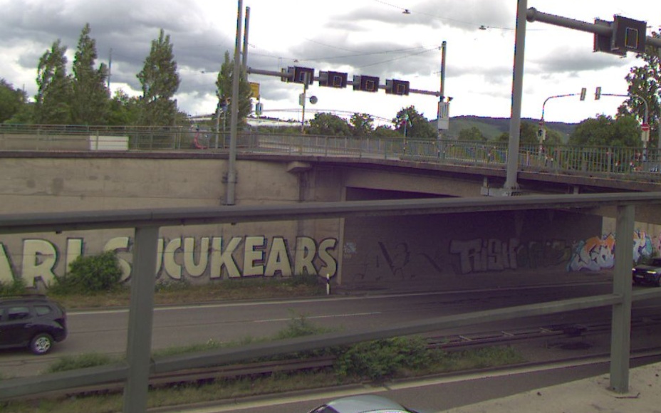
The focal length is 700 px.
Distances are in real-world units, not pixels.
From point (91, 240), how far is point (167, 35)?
16.6 metres

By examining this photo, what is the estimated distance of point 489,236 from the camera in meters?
44.4

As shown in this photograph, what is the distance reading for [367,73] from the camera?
58.8 meters

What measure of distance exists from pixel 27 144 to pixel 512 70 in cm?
2608

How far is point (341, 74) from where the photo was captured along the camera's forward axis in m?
57.3

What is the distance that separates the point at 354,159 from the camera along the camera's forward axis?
123 ft

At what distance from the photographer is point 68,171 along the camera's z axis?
32042 mm

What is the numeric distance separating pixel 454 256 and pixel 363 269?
6.62 metres

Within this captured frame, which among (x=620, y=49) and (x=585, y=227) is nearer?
(x=620, y=49)

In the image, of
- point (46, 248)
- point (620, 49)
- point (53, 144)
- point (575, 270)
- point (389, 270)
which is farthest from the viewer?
point (575, 270)

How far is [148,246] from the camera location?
3403 centimetres

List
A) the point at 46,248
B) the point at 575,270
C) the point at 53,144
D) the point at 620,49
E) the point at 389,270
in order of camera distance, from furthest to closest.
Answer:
the point at 575,270 > the point at 389,270 > the point at 53,144 > the point at 46,248 > the point at 620,49

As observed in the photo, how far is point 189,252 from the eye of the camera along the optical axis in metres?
35.0

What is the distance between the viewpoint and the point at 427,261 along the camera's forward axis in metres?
42.0

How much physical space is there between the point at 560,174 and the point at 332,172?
56.0 ft

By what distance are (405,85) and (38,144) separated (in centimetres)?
3313

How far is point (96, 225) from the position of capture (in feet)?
108

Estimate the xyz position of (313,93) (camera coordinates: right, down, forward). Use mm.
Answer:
(-913, -5682, 36521)

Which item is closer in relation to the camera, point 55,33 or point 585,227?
point 55,33

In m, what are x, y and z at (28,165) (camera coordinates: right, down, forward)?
(-13.24, -1.77, 31.21)

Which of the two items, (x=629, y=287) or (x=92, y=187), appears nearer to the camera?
(x=92, y=187)

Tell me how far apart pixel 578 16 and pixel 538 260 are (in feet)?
77.9

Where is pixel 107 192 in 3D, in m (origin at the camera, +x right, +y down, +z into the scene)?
(-10.29, -0.65, 32.87)
